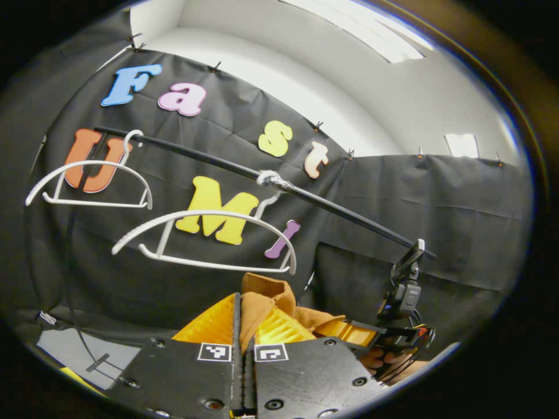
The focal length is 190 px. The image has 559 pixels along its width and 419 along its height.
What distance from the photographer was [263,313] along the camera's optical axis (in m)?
0.098

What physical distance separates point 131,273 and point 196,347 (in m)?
0.801

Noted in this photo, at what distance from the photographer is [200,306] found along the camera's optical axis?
2.567 ft

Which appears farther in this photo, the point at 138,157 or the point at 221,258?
the point at 221,258

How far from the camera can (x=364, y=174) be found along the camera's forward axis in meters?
1.101

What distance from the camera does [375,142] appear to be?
5.921 ft

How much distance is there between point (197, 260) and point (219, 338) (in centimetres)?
75.1

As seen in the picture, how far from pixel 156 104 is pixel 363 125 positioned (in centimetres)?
185.4

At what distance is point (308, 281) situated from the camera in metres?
1.080

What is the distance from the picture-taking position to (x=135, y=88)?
46.2 cm

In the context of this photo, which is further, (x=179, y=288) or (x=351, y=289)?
(x=351, y=289)

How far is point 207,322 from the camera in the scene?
0.085 m

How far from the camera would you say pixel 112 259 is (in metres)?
0.499

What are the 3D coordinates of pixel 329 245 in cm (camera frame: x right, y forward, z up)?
(31.7, 111.6, -25.2)

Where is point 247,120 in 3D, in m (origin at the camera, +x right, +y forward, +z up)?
(-0.137, 0.797, 0.493)

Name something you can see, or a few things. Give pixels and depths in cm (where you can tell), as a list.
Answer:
- brown garment [265, 293]
- black rail [223, 166]: 27.2 cm

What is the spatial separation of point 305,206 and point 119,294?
1.115 m

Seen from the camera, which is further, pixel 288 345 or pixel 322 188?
pixel 322 188
